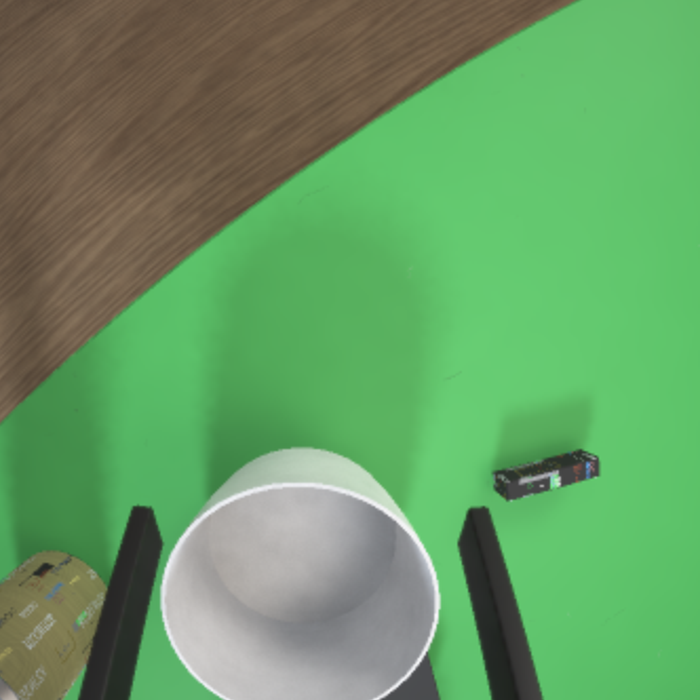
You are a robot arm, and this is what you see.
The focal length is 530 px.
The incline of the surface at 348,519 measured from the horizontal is 0 degrees.
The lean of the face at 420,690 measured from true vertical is 90 degrees.
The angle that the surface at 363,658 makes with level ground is 88 degrees.
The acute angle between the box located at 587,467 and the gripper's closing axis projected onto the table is 11 degrees.
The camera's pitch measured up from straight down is 4 degrees.
